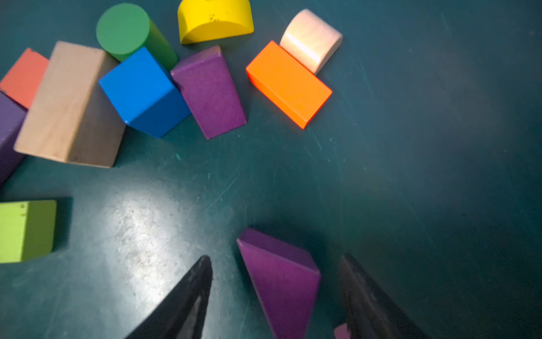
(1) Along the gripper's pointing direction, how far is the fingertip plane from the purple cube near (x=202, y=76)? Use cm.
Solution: 4.9 cm
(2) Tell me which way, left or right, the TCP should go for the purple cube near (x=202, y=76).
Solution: Left
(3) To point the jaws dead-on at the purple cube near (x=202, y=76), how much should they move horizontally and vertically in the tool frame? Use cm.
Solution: Left 3.9 cm, then up 7.9 cm
